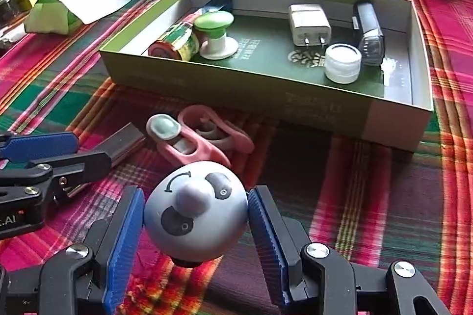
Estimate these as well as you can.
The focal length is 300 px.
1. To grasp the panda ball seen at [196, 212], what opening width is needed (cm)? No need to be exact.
roughly 4cm
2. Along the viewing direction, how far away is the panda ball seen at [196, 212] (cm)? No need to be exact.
roughly 11cm
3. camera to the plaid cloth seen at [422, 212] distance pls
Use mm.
roughly 122mm
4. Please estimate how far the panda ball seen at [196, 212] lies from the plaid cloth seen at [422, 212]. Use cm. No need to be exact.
roughly 12cm
